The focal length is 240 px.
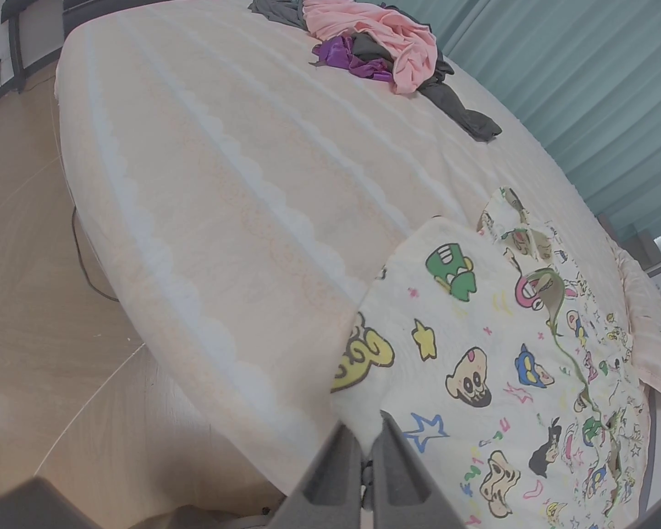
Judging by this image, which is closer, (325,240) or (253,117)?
(325,240)

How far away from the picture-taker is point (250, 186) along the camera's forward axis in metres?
0.153

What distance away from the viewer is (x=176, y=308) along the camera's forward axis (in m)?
0.112

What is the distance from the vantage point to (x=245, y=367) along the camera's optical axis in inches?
4.17

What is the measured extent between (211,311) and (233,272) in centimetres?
2.4

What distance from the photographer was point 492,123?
15.08 inches

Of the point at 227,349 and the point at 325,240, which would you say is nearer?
the point at 227,349

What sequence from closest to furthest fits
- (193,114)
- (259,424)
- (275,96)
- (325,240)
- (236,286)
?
(259,424)
(236,286)
(325,240)
(193,114)
(275,96)

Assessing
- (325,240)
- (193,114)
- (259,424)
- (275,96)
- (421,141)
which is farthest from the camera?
(421,141)

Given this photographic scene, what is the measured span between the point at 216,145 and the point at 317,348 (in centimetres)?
16.0

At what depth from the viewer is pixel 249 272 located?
5.00 inches

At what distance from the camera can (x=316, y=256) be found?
14.3cm

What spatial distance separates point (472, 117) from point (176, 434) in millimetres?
857

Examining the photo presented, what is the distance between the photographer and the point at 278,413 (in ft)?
0.324

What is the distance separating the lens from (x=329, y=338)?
0.396 ft

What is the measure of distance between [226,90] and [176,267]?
192mm

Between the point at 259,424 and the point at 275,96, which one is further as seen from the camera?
the point at 275,96

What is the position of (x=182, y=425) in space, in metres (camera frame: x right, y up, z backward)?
(-0.316, -0.315, -0.387)

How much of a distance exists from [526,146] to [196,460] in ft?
4.060

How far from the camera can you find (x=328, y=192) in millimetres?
171

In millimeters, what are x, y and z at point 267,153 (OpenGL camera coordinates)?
(-49, 84, -172)

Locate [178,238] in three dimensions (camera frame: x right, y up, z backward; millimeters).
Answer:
(-86, 16, -125)

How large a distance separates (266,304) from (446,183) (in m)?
0.219
